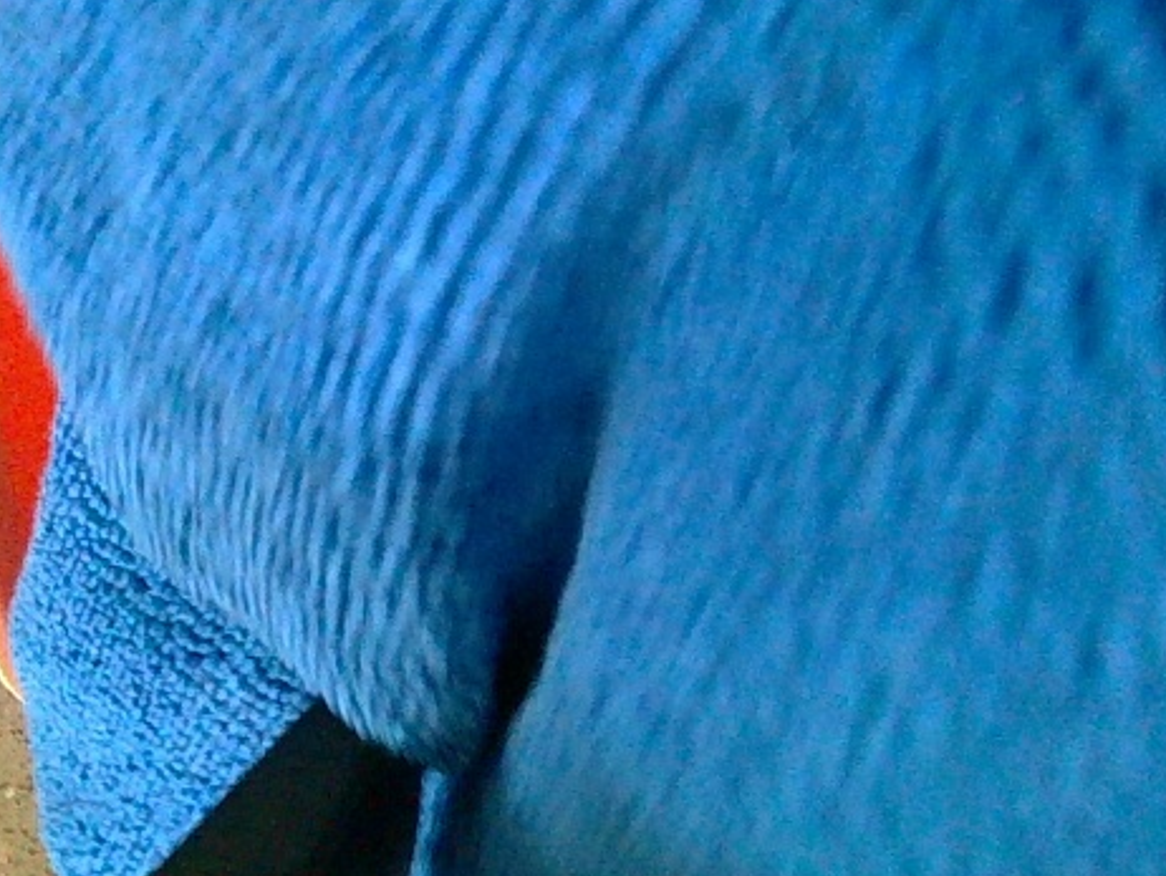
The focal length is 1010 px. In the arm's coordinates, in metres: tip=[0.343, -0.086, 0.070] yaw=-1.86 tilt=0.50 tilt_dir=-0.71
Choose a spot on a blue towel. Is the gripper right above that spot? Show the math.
Blue towel: at (513, 430)
Going straight down, the gripper lands at: (617, 644)
Gap right in the image ≈ -0.018 m
Gap up in the image ≈ 0.024 m
Image right, in the arm's axes = (cos(yaw), sin(yaw)) = (cos(-1.86), sin(-1.86)) = (-0.285, -0.958)
Image up, in the arm's axes = (-sin(yaw), cos(yaw)) = (0.958, -0.285)
Move = gap right × image right + gap up × image up = -0.018 × (-0.285, -0.958) + 0.024 × (0.958, -0.285) = (0.028, 0.010) m
Goal = tip + move = (0.343, -0.086) + (0.028, 0.010) = (0.371, -0.076) m
Length of the move = √(0.028² + 0.010²) = 0.030 m
Lined up (within 0.02 m)? 0.030 ≥ 0.02, so no
